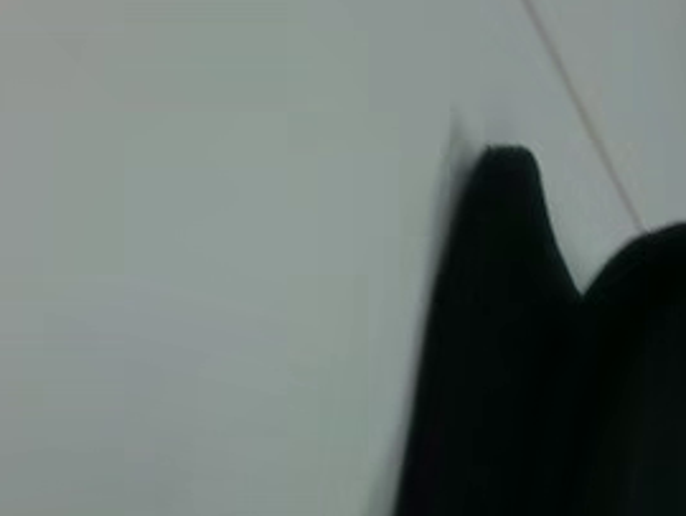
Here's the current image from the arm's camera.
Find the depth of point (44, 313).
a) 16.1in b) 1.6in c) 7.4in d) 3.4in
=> c)
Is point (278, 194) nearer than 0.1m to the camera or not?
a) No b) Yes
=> a)
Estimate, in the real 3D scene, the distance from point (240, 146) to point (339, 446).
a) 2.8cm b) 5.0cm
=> b)
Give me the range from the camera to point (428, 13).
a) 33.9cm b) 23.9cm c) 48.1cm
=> a)
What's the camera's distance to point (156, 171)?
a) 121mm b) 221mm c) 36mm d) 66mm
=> b)
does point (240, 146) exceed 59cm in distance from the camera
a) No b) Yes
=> a)
